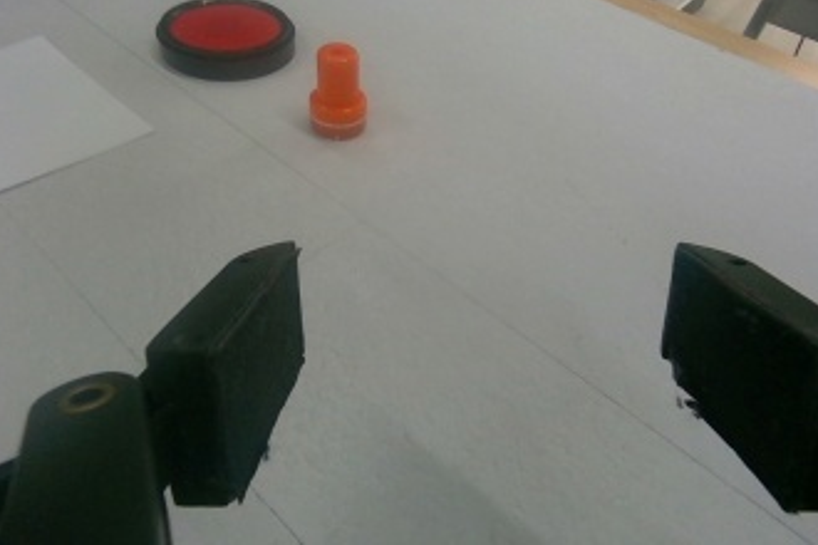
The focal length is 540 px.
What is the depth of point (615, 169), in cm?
25.8
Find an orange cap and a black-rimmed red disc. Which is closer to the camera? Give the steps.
Orange cap: pixel (335, 100), depth: about 23.7 cm
Black-rimmed red disc: pixel (226, 33), depth: about 27.8 cm
Depths: 23.7 < 27.8
Closer: orange cap
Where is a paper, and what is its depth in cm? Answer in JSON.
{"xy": [13, 117], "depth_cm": 23.1}
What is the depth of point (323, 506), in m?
0.14
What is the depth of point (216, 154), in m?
0.23
